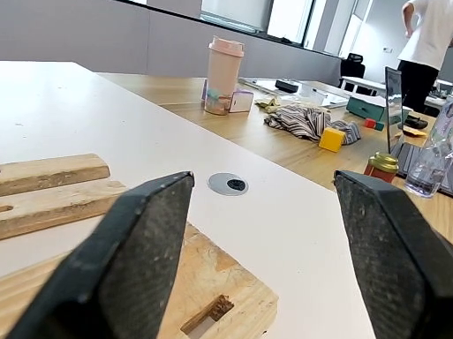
dist the bottle at (444, 146) to the cup at (222, 77)? -> 515 mm
the cup, width -> 74 mm
What's the distance from my viewpoint to the cup? -> 682 mm
